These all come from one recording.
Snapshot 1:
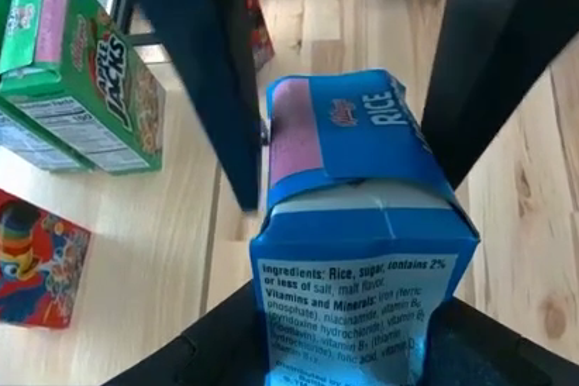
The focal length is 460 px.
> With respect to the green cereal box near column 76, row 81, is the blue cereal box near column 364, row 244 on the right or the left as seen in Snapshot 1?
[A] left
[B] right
[B] right
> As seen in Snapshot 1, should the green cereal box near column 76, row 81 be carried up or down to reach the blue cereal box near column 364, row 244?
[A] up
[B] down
[B] down
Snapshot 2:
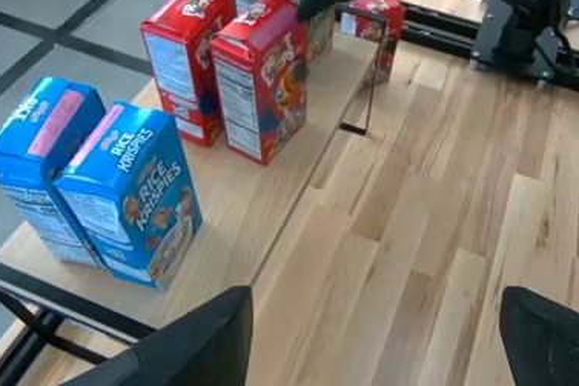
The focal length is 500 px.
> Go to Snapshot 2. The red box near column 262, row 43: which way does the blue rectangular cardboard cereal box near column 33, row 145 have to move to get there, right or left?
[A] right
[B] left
[A] right
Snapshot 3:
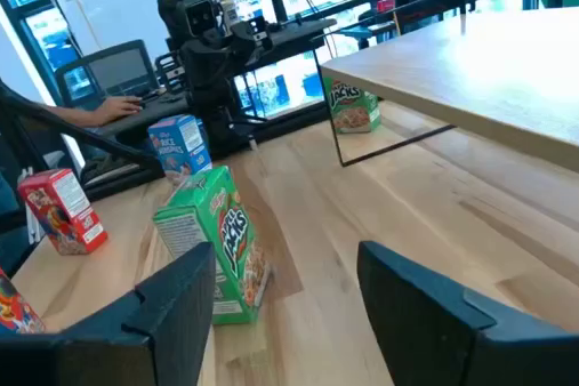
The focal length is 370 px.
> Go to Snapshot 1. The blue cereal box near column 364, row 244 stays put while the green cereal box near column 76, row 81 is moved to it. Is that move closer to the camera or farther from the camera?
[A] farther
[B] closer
[B] closer
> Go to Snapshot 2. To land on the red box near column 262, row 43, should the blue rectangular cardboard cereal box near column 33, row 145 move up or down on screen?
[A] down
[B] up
[B] up
